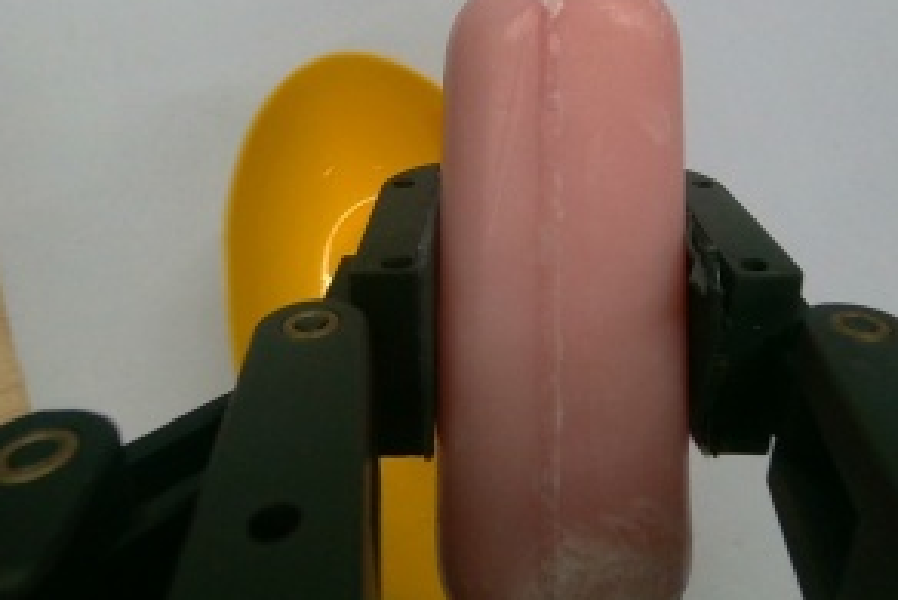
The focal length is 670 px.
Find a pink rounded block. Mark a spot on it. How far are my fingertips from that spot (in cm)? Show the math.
Where the fingertips would meet: pixel (564, 249), depth ≈ 11.2 cm
Pink rounded block: pixel (561, 373), depth ≈ 8.1 cm
Forward = object depth - fingertip depth = 8.1 - 11.2 = -3.1 cm
Right of the fingertips ≈ -0.3 cm
Down from the fingertips ≈ 1.5 cm
Total distance = sqrt(forward^2 + right^2 + down^2) = sqrt((-3.1)^2 + (-0.3)^2 + 1.5^2) = 3.5 cm
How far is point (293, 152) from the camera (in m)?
0.167
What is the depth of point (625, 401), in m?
0.081
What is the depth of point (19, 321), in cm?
18.9
